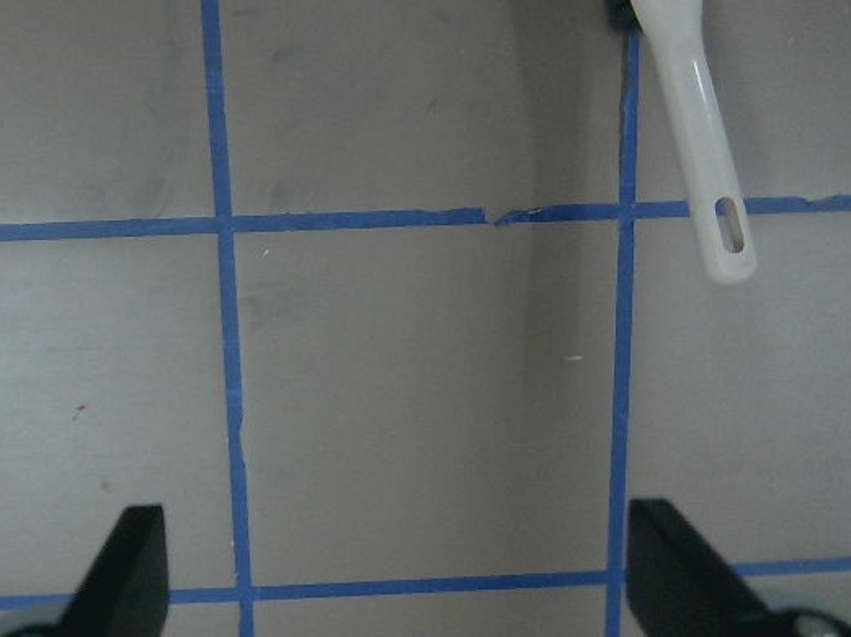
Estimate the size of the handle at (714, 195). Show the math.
Real span ≈ 12.3 cm
Opposite edges: (676, 42), (736, 283)
Span in pixels = √((736 - 676)² + (283 - 42)²) = 248 px
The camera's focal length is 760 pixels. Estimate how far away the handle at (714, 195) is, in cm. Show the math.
Depth = focal length × real span / span in pixels = 760 × 12.3 / 248 = 37.7 cm
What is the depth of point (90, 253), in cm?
44.3
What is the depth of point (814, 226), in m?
0.452
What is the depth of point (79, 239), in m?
0.442
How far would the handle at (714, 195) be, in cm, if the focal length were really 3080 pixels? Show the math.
Depth = focal length × real span / span in pixels = 3080 × 12.3 / 248 = 152.8 cm
